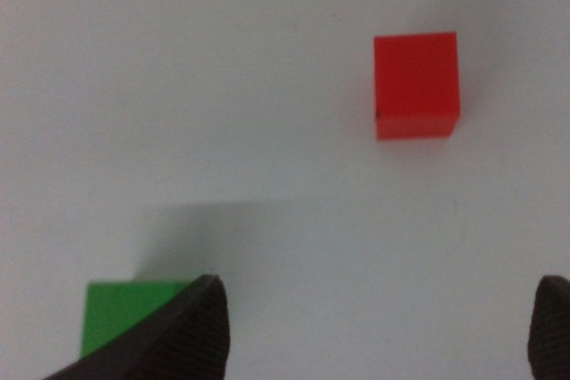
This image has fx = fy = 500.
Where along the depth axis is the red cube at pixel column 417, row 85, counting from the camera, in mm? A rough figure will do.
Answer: 289 mm
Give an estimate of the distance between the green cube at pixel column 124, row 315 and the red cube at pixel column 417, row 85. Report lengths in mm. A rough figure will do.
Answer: 207 mm
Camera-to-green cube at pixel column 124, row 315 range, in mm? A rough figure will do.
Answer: 270 mm
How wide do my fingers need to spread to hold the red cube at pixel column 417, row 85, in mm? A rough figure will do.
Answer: 49 mm
